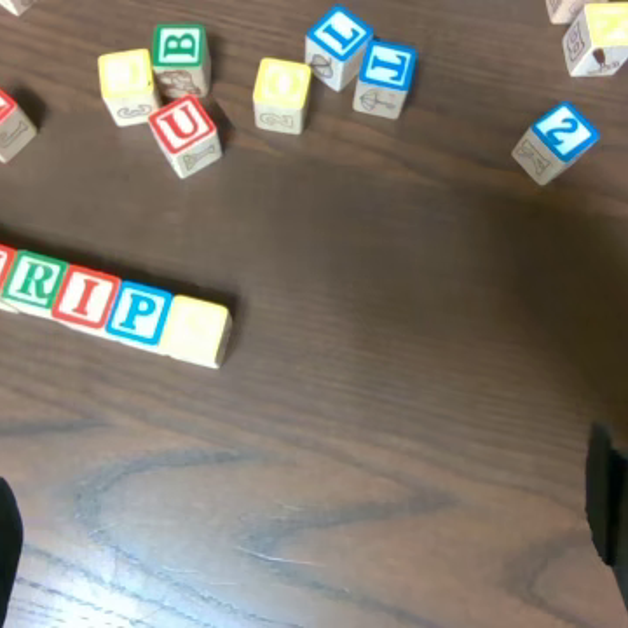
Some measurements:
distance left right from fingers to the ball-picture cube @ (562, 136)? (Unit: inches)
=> right by 6.0 in
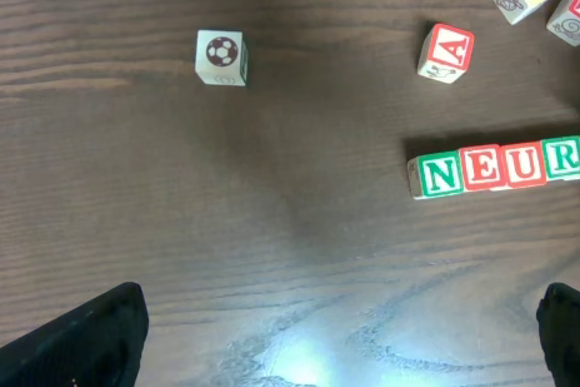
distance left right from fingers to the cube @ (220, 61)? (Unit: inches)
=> left by 3.2 in
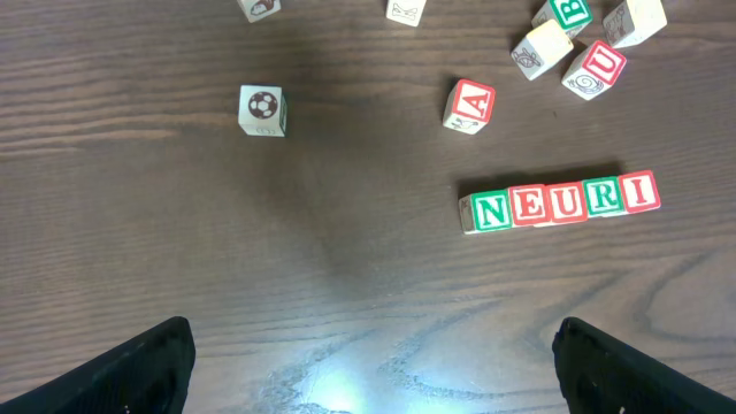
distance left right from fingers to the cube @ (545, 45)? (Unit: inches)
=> right by 5.5 in
